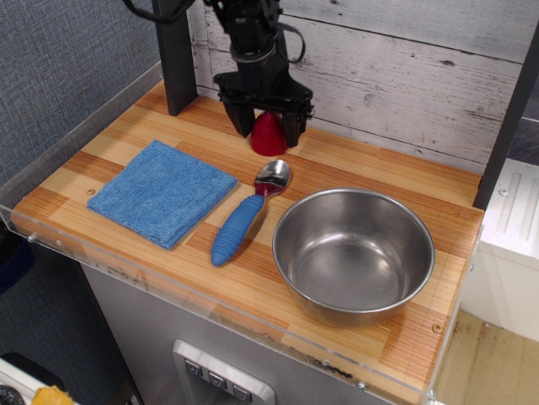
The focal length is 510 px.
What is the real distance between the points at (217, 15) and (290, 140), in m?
0.14
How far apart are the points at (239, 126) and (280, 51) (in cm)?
9.1
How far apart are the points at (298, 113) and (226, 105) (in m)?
0.08
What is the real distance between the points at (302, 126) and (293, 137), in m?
0.02
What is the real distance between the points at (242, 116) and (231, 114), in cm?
1.5
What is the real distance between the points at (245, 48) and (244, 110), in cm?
9.5
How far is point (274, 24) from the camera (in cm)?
42.7
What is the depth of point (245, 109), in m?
0.52
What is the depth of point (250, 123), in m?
0.54
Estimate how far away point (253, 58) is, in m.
0.43
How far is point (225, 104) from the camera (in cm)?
50.3
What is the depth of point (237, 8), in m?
0.42
